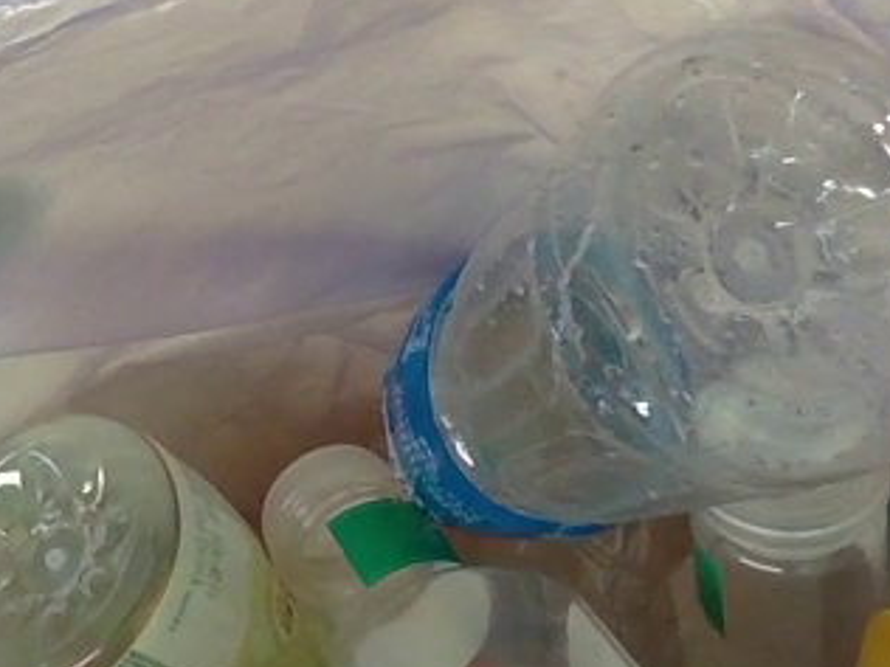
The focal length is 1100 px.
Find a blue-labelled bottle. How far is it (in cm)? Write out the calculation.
Position in the image: (668, 313)
Endpoints: (677, 58), (754, 496)
Span in pixels = √((754 − 677)² + (496 − 58)²) = 445 px
Actual span ≈ 6.7 cm
Distance from the camera = focal length × actual span ÷ span in pixels = 1100 × 6.7 ÷ 445 = 16.6 cm
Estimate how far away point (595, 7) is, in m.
0.189
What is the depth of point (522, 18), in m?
0.198
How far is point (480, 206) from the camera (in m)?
0.244
